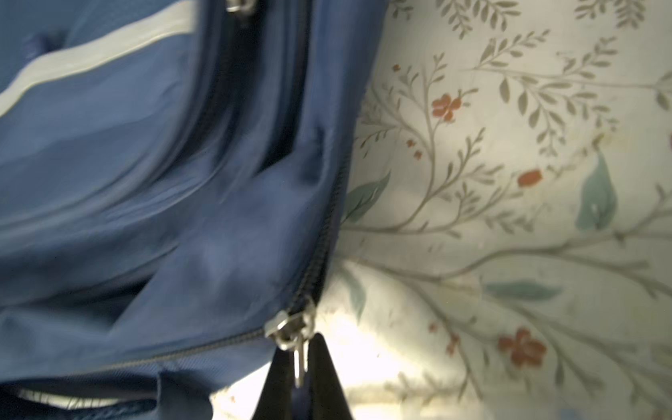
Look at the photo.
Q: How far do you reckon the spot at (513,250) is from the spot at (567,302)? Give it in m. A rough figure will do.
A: 0.03 m
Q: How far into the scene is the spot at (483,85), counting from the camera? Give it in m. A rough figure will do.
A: 0.14 m
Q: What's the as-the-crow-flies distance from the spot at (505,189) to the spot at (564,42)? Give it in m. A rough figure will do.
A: 0.07 m
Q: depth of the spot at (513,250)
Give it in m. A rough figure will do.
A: 0.13 m
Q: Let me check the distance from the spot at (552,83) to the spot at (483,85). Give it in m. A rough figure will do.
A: 0.03 m
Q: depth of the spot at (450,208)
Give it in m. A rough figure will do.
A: 0.14 m
